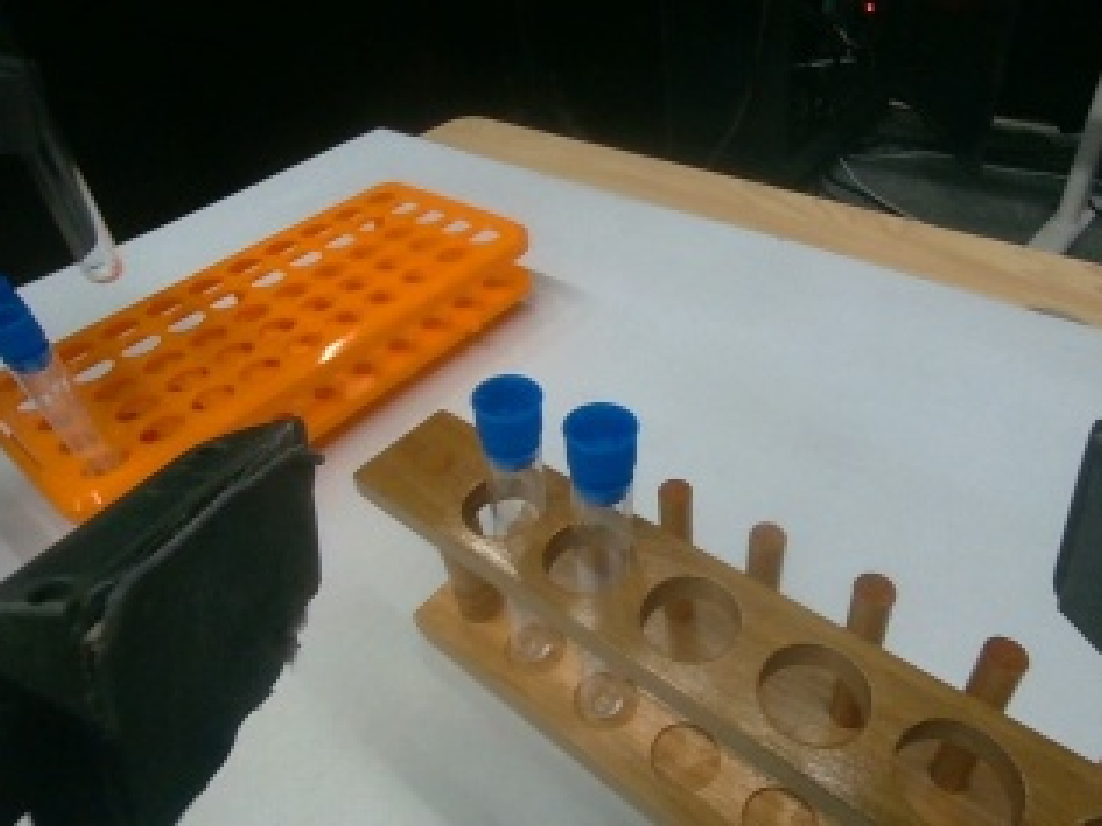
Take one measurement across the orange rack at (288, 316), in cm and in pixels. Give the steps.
Real span ≈ 24.1 cm
Edges: (26, 473), (522, 229)
Apparent span = sqrt((522 - 26)^2 + (473 - 229)^2) = 553 px
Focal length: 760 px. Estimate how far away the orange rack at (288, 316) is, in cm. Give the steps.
Distance = focal length * real span / apparent span = 760 * 24.1 / 553 = 33.1 cm
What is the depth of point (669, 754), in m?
0.219
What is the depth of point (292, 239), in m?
0.416
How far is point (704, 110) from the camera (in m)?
1.574
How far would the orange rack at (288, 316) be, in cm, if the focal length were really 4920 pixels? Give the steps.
Distance = focal length * real span / apparent span = 4920 * 24.1 / 553 = 214.4 cm
